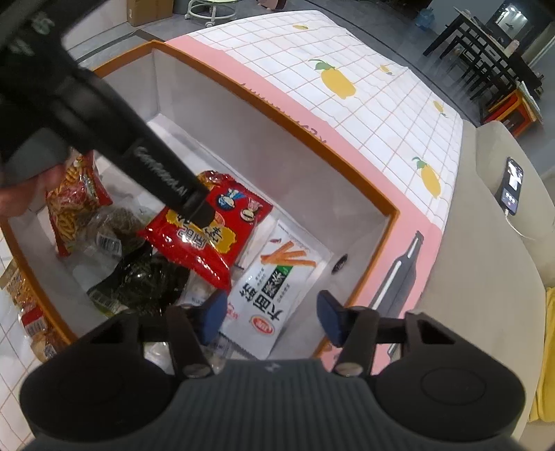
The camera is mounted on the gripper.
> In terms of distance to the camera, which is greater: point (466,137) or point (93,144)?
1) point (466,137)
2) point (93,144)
1
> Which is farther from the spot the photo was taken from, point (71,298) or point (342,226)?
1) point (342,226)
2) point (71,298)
1
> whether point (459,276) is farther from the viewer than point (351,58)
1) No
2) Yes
1
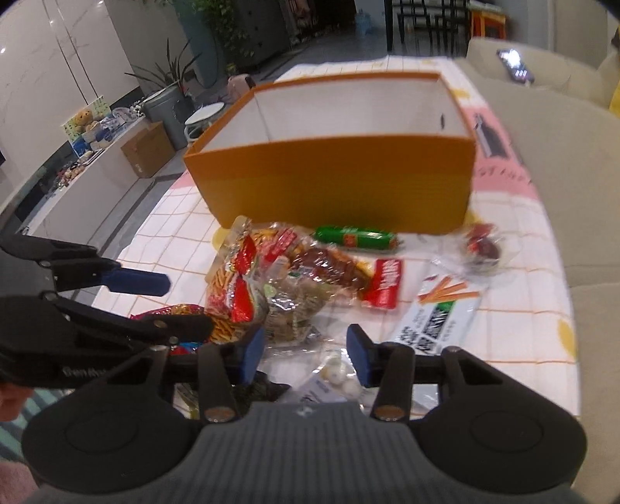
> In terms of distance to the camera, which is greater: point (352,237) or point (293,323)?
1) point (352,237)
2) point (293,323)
1
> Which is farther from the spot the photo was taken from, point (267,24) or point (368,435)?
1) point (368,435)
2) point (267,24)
2
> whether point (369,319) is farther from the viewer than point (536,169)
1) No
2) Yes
1
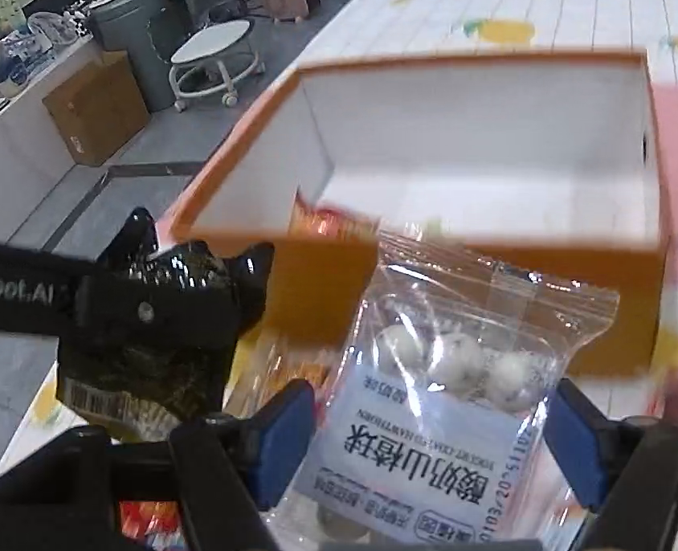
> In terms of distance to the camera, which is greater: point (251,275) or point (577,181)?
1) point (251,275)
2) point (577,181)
2
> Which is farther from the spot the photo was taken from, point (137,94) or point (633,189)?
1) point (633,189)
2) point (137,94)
2
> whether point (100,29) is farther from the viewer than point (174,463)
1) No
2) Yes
2
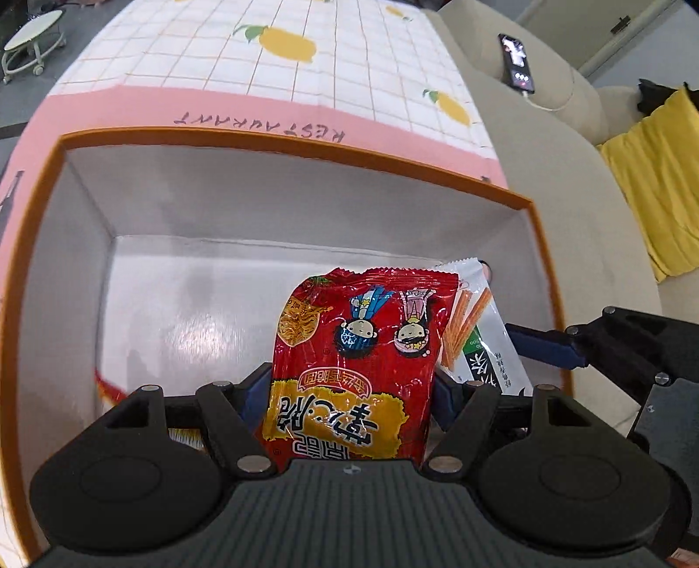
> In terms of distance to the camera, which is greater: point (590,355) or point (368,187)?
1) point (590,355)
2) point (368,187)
2
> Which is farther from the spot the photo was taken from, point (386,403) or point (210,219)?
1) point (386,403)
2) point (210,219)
2
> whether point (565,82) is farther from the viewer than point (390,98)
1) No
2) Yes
2
